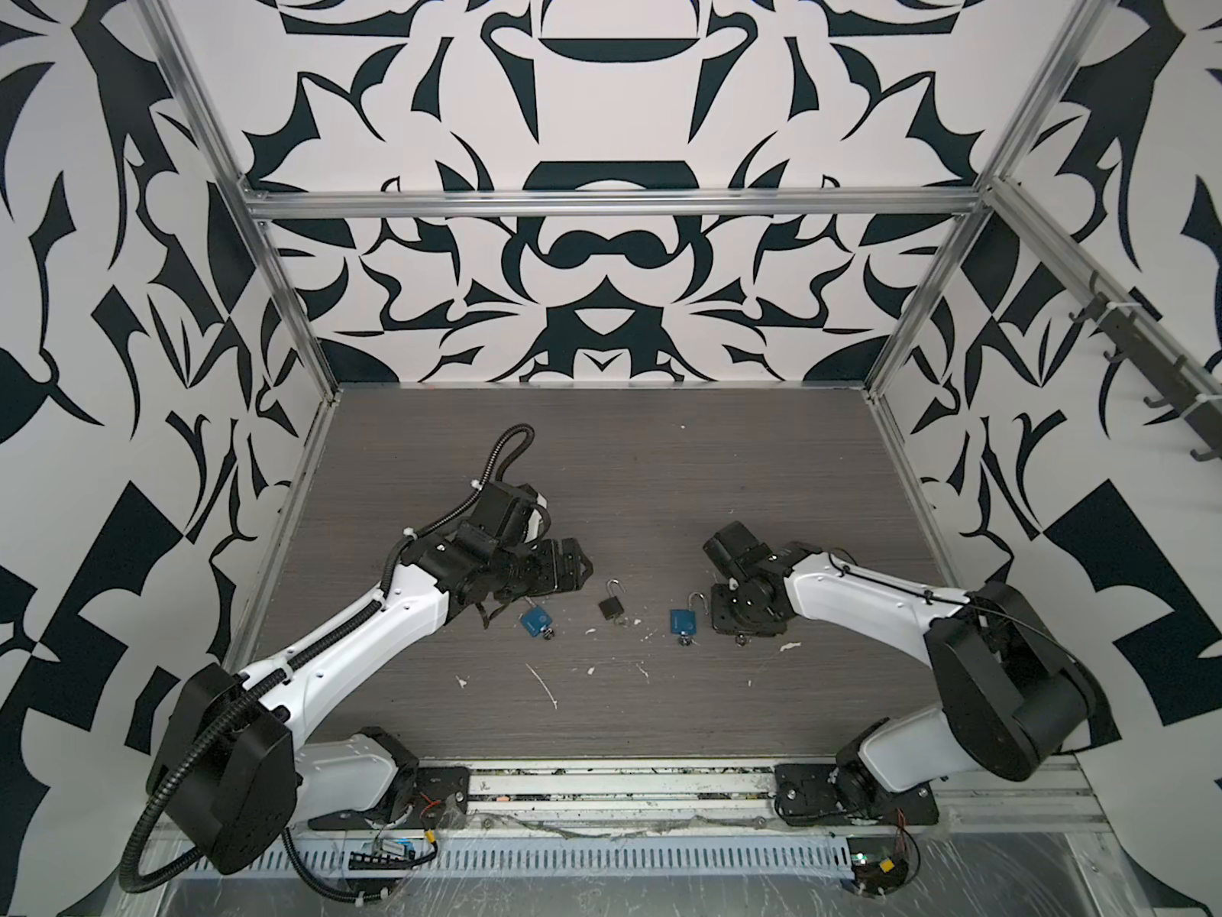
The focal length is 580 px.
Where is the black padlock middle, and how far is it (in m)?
(611, 607), 0.926 m
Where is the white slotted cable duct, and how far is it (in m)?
(754, 857), 0.721 m
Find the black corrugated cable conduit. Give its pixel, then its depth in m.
(508, 431), 0.660 m
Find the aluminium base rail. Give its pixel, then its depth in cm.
(1059, 798), 77.1 cm
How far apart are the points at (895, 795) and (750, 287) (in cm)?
83.6
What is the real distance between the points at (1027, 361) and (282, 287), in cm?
124.8
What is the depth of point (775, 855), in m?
0.72
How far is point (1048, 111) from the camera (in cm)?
83.3
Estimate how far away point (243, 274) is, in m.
1.01
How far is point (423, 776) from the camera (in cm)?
76.6
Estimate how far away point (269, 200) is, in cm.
94.6
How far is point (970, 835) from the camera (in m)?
0.73
